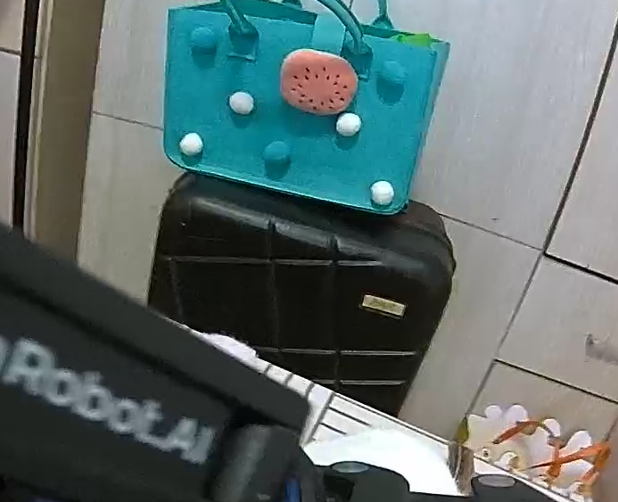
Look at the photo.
**Question:** Which of these two is further from the camera: the spot at (4,60), the spot at (476,232)?
**Answer:** The spot at (4,60) lies farther out.

**Question:** Identify whichever of the spot at (130,256) and the spot at (68,179) lies farther from the camera.
**Answer:** I'd go with the spot at (68,179).

**Question:** depth from camera for the spot at (383,100)
**Answer:** Somewhere near 71.5 cm.

**Question:** Tell me the distance from the viewpoint to the spot at (348,246).
**Answer:** About 74.3 cm.

**Question:** Tell me the distance from the viewpoint to the spot at (324,209).
**Answer:** The spot at (324,209) sits about 78.4 cm away.

